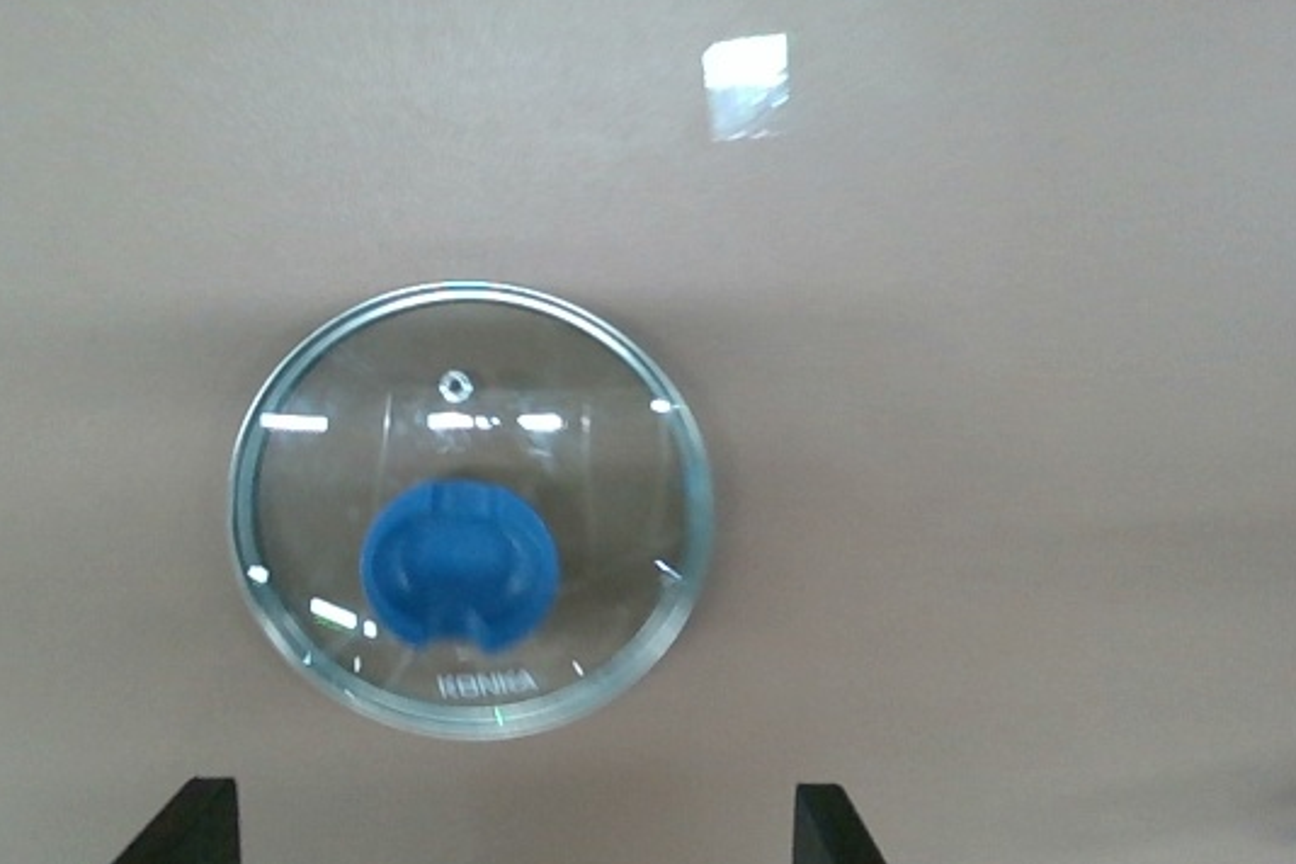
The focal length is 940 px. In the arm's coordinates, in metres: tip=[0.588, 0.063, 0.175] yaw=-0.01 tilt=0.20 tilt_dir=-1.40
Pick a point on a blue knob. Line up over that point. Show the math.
Blue knob: pixel (457, 554)
Going straight down, the gripper lands at: (530, 525)
Gap right in the image ≈ -0.023 m
Gap up in the image ≈ -0.007 m
Image right, in the arm's axes = (cos(yaw), sin(yaw)) = (cos(-0.01), sin(-0.01)) = (1.000, -0.010)
Image up, in the arm's axes = (-sin(yaw), cos(yaw)) = (0.010, 1.000)
Move = gap right * image right + gap up * image up = -0.023 * (1.000, -0.010) + (-0.007) * (0.010, 1.000) = (-0.023, -0.007) m
New position = tip + move = (0.588, 0.063) + (-0.023, -0.007) = (0.565, 0.056) m
Length of the move = sqrt((-0.023)^2 + (-0.007)^2) = 0.024 m
Lined up to begin with (within 0.02 m)? 0.024 >= 0.02, so no
